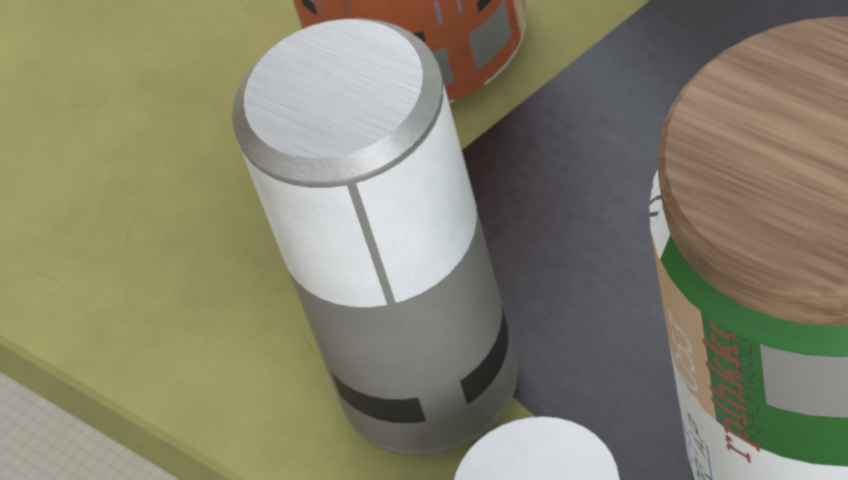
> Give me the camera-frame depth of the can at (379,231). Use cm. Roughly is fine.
53cm.
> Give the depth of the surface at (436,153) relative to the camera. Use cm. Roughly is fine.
53cm.
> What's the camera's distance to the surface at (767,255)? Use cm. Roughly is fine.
46cm.
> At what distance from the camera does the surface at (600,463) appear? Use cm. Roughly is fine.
56cm.
